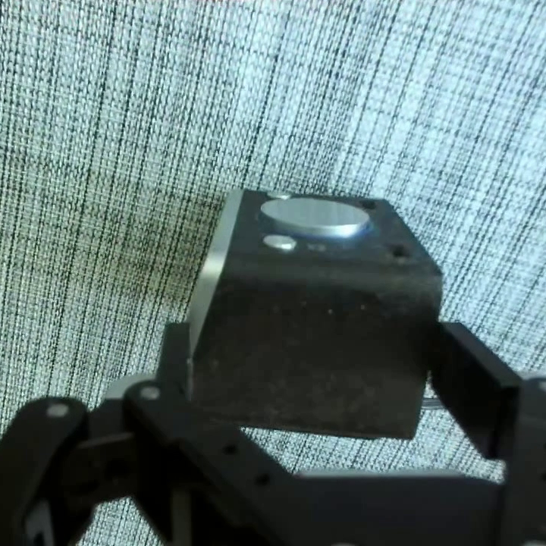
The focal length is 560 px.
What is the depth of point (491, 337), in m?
0.28
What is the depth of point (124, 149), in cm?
25.4
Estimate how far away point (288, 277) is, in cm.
15.4
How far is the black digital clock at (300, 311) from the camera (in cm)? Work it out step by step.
Real size ≈ 6.8 cm
Edges: (191, 300), (433, 326)
Size in pixels = sqrt((433 - 191)^2 + (326 - 300)^2) = 243 px
Distance from the camera = focal length * real size / size in pixels = 560 * 6.8 / 243 = 15.7 cm
